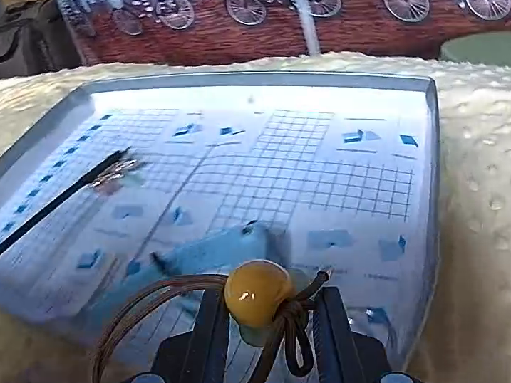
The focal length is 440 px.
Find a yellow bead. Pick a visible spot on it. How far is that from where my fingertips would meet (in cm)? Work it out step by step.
Where the fingertips would meet: at (268, 311), depth ≈ 12.9 cm
Yellow bead: at (259, 287), depth ≈ 10.9 cm
Forward = object depth - fingertip depth = 10.9 - 12.9 = -2.0 cm
Right of the fingertips ≈ -0.2 cm
Down from the fingertips ≈ -1.2 cm
Straight-line distance = √(forward² + right² + down²) = √((-2.0)² + (-0.2)² + (-1.2)²) = 2.3 cm
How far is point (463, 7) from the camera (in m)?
0.78
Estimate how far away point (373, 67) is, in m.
0.38
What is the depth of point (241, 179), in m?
0.31
